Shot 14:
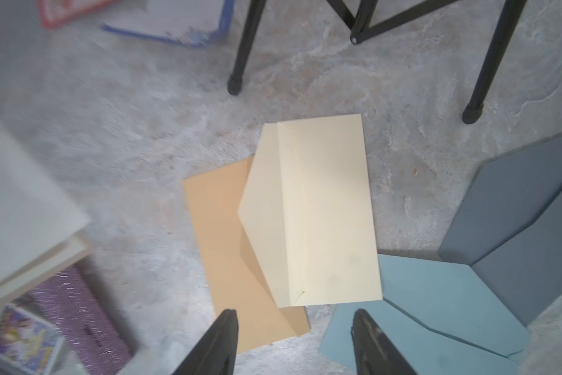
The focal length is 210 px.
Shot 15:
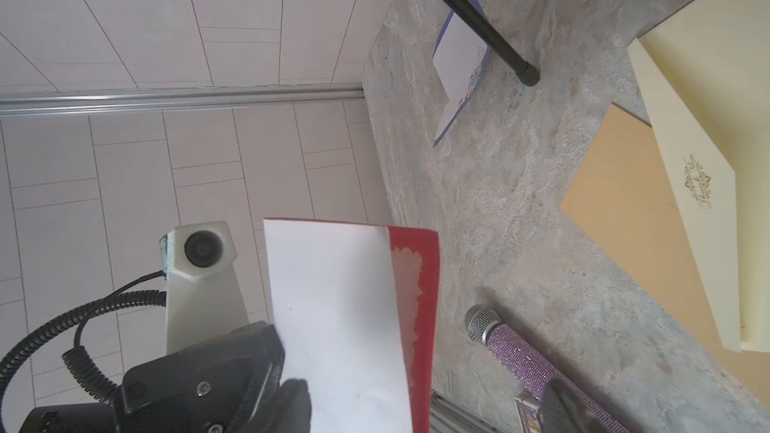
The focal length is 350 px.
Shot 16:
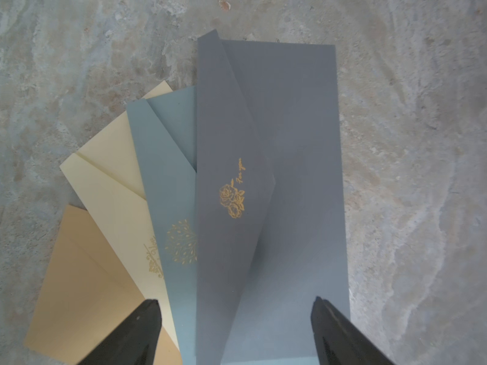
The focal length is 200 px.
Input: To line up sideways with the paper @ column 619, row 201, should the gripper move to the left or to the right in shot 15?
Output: Right
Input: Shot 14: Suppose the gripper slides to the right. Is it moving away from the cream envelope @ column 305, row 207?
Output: Nope
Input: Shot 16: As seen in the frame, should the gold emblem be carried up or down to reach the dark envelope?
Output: Up
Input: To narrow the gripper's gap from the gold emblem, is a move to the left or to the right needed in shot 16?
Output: Left
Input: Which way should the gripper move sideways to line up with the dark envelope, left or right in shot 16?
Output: Right
